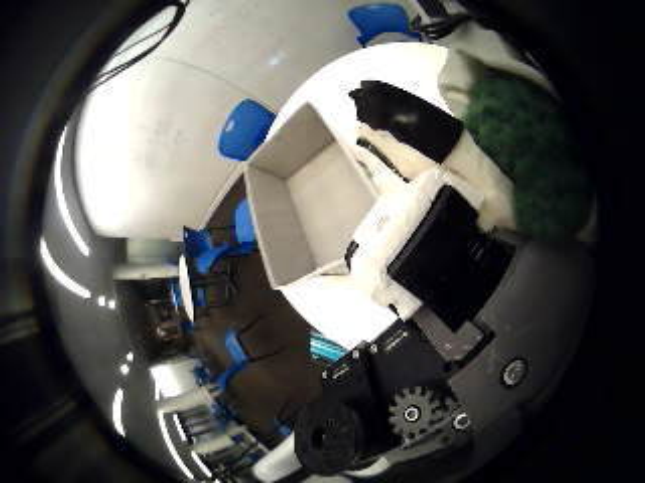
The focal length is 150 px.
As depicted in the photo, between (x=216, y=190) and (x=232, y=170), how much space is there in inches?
22.75

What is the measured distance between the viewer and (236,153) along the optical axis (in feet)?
2.82

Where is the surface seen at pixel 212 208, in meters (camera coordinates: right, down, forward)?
(-2.266, -0.624, 2.736)

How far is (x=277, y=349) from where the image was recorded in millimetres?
1609

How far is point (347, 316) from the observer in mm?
346

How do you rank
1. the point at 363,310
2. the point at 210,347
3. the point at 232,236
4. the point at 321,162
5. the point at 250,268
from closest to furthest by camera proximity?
the point at 363,310
the point at 321,162
the point at 250,268
the point at 232,236
the point at 210,347

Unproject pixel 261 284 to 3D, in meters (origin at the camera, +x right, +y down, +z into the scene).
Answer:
(-0.753, 0.598, 1.800)

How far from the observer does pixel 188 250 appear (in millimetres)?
1288

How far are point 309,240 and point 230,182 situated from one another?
263.7 cm

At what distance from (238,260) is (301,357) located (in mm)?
1595

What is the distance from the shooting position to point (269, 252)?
29.6 cm

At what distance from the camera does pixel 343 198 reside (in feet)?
1.18

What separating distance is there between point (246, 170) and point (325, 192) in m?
0.21

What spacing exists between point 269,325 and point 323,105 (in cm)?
212.3

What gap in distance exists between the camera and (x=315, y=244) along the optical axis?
0.40 m

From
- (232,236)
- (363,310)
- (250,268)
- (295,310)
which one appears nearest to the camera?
(363,310)

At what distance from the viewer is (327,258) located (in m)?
0.38

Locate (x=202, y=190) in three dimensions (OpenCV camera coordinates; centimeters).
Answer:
(-208.4, -84.7, 217.9)

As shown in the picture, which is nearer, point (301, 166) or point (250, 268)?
point (301, 166)

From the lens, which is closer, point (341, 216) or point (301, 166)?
point (341, 216)

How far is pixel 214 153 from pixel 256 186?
2.14m

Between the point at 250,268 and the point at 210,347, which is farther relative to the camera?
the point at 210,347

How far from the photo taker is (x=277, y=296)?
1.64 meters
